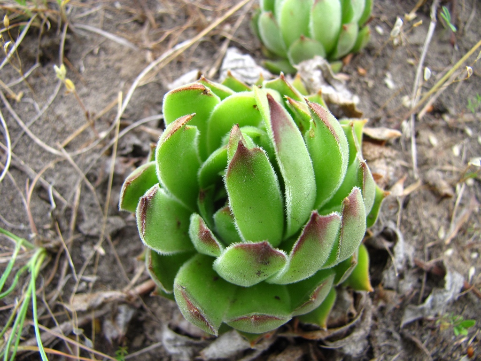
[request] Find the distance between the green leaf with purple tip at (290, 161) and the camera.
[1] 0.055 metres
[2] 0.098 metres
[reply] [2] 0.098 metres
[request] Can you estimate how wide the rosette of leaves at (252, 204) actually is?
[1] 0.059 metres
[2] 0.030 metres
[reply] [1] 0.059 metres
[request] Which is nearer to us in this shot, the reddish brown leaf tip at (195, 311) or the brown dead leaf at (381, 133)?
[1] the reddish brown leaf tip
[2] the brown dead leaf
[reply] [1] the reddish brown leaf tip
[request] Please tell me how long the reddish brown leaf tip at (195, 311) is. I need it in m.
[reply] 0.014 metres
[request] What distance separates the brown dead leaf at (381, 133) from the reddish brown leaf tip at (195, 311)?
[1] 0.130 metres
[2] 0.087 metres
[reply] [2] 0.087 metres
